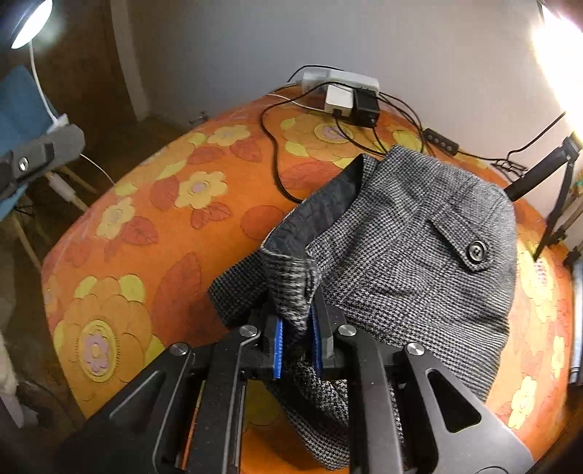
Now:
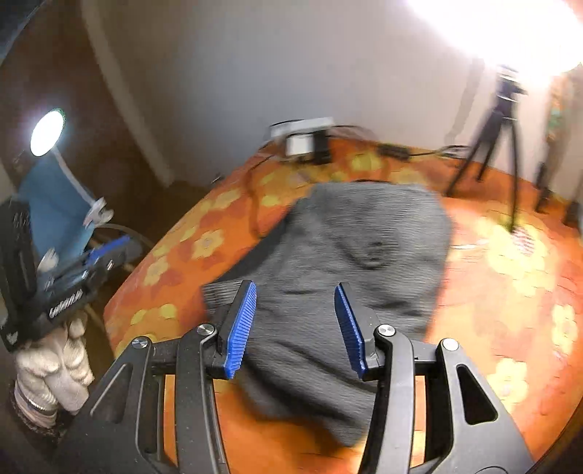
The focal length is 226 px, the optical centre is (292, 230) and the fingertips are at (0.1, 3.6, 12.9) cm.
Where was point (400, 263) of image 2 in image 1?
[495, 270]
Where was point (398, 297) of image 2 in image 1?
[493, 310]
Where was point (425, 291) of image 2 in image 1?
[509, 306]
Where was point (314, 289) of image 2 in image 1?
[413, 290]
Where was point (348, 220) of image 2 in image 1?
[443, 203]
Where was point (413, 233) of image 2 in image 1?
[504, 240]
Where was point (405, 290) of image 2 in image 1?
[497, 303]
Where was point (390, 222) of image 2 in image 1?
[486, 221]
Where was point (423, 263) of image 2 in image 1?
[509, 275]
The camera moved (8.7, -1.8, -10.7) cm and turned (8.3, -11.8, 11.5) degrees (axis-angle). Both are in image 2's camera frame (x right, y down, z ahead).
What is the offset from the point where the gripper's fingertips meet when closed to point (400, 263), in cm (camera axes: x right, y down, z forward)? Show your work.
In image 1: (495, 270)
Lens distortion: too large to triangulate
Estimated depth ≈ 19.2 cm
Right of the camera ≈ 10.1 cm
Down from the camera ≈ 3.0 cm
Offset = (right, down, depth) − fingertips = (10.1, 3.0, 19.2) − (0.1, 3.6, 12.9) = (10.0, -0.6, 6.3) cm
Between the fingers? no
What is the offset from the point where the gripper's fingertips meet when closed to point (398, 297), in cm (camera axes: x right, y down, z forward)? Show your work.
In image 1: (493, 310)
Lens distortion: too large to triangulate
Estimated depth ≈ 17.8 cm
Right of the camera ≈ 9.5 cm
Down from the camera ≈ 6.0 cm
Offset = (right, down, depth) − fingertips = (9.5, 6.0, 17.8) − (0.1, 3.6, 12.9) = (9.4, 2.4, 4.9) cm
Between the fingers? no
